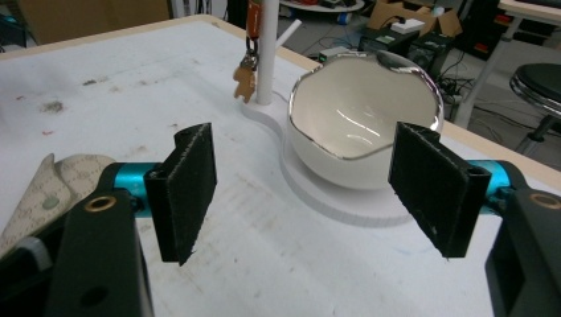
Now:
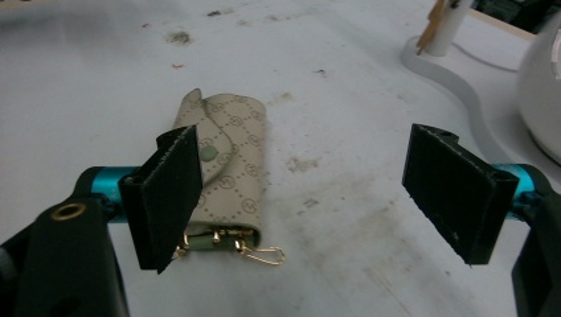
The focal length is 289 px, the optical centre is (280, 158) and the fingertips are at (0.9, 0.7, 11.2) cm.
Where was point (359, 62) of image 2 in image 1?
[207, 115]
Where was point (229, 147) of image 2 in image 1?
[69, 196]
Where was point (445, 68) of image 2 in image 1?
[266, 113]
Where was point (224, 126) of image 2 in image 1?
[71, 180]
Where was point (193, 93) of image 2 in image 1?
[48, 157]
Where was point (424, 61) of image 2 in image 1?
[251, 109]
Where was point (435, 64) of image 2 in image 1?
[259, 111]
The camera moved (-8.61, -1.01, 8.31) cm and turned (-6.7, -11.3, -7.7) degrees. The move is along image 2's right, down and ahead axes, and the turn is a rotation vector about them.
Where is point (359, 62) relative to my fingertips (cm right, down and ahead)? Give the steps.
Match in image 1: (207, 115)
Lens distortion: small
With the camera's turn undone = (207, 115) rotated by (6.7, 11.3, 7.7) degrees = (273, 76)
Parallax in x = 273 - 359 = -86 px
Pixels from centre = 273 - 280 = -7 px
Depth = (focal length * move right - pixels from centre * move ahead) / parallax = (289 * (-8.61) - (-7) * 8.31) / (-86) = (-2488.29 - (-58.17)) / (-86) = -2430.12 / (-86) = 28.3 cm
Right of the camera = (x - centre x) * depth / focal length = (359 - 280) * 28.3 / 289 = 7.7 cm
Down from the camera = (y - centre y) * depth / focal length = (62 - 158) * 28.3 / 289 = -9.4 cm
Offset = (right, down, depth) - fingertips = (7.7, -9.4, 28.3) - (0.9, 0.7, 11.2) = (6.8, -10.1, 17.1) cm
Between the fingers? no
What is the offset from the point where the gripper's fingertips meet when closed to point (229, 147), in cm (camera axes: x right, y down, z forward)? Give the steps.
Match in image 1: (69, 196)
Lens distortion: small
With the camera's turn undone = (69, 196) rotated by (6.7, 11.3, 7.7) degrees = (146, 138)
Parallax in x = 146 - 229 = -83 px
Pixels from centre = 146 - 280 = -134 px
Depth = (focal length * move right - pixels from centre * move ahead) / parallax = (289 * (-8.61) - (-134) * 8.31) / (-83) = (-2488.29 - (-1113.54)) / (-83) = -1374.75 / (-83) = 16.6 cm
Right of the camera = (x - centre x) * depth / focal length = (229 - 280) * 16.6 / 289 = -2.9 cm
Down from the camera = (y - centre y) * depth / focal length = (147 - 158) * 16.6 / 289 = -0.6 cm
Offset = (right, down, depth) - fingertips = (-2.9, -0.6, 16.6) - (0.9, 0.7, 11.2) = (-3.8, -1.3, 5.4) cm
Between the fingers? no
